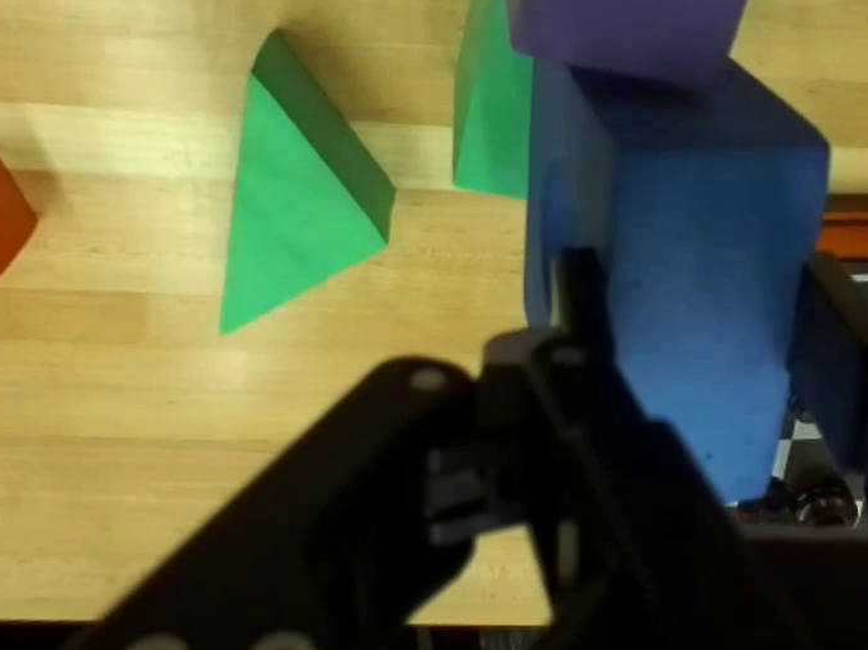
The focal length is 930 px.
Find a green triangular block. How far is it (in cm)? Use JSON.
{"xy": [313, 193], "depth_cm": 29.6}
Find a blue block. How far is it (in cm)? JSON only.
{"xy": [679, 176], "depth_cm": 14.6}
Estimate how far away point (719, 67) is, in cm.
15.9
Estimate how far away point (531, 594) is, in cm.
46.7
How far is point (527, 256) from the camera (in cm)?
22.8
